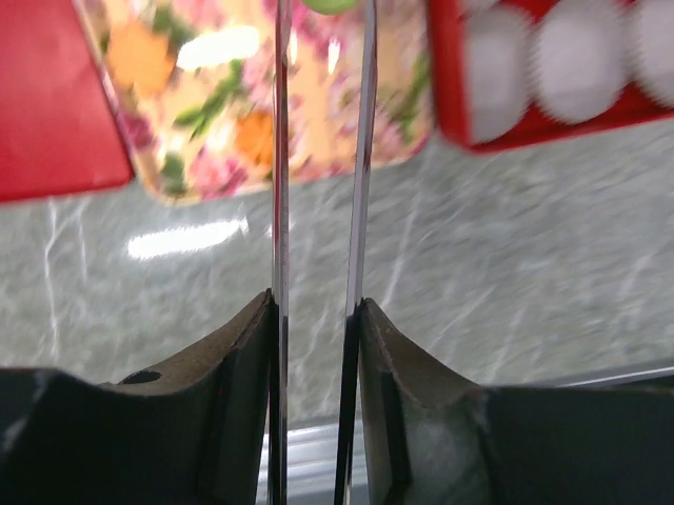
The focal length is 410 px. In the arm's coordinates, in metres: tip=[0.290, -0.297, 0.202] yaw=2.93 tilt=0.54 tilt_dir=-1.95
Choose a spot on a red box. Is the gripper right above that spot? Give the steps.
Red box: at (633, 109)
Spot straight below the gripper: (305, 196)
Offset right in the picture ~ 0.238 m
Offset up in the picture ~ 0.068 m
Picture right, in the arm's axes = (cos(yaw), sin(yaw)) = (cos(2.93), sin(2.93)) = (-0.978, 0.210)
Picture up, in the arm's axes = (-sin(yaw), cos(yaw)) = (-0.210, -0.978)
Move = offset right * picture right + offset up * picture up = 0.238 * (-0.978, 0.210) + 0.068 * (-0.210, -0.978) = (-0.247, -0.017) m
Goal = tip + move = (0.290, -0.297) + (-0.247, -0.017) = (0.043, -0.314) m
Distance to move = sqrt((-0.247)**2 + (-0.017)**2) = 0.248 m
Lined up (within 0.02 m)? 0.248 >= 0.02, so no
